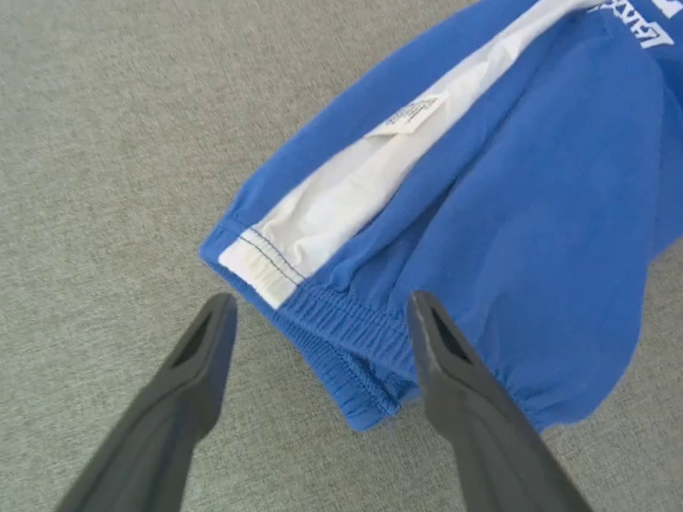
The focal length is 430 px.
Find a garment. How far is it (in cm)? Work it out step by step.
Position in the image: (492, 183)
Edges: (402, 48), (641, 317)
Size in pixels = sqrt((641 - 402)^2 + (317 - 48)^2) = 360 px
Actual size: about 15.3 cm
Distance from the camera = focal length * actual size / size in pixels = 430 * 15.3 / 360 = 18.3 cm
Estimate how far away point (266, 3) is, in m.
0.233
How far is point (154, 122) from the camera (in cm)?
20.2
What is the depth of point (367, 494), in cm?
17.4
